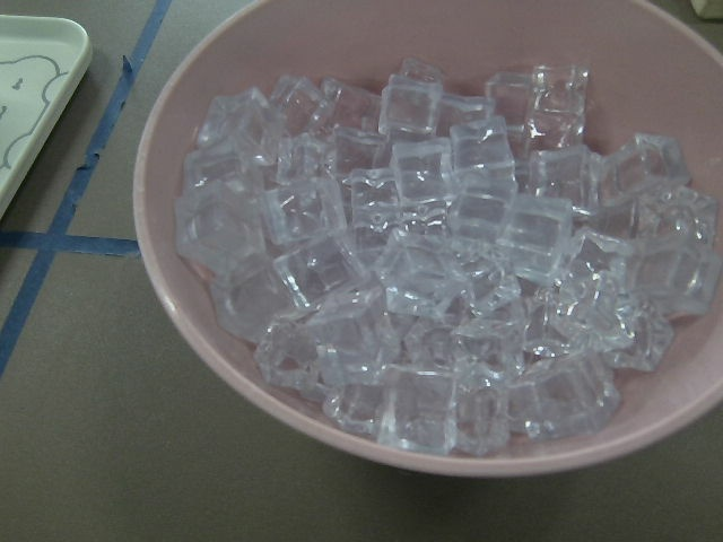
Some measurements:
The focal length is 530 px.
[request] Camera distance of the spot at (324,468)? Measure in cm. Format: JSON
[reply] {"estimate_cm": 21.2}
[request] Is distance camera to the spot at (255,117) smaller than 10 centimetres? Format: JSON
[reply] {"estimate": false}
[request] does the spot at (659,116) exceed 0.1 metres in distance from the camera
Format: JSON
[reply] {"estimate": true}
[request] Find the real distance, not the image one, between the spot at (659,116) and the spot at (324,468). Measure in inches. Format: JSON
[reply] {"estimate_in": 7.5}
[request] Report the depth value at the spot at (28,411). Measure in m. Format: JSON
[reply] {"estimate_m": 0.227}
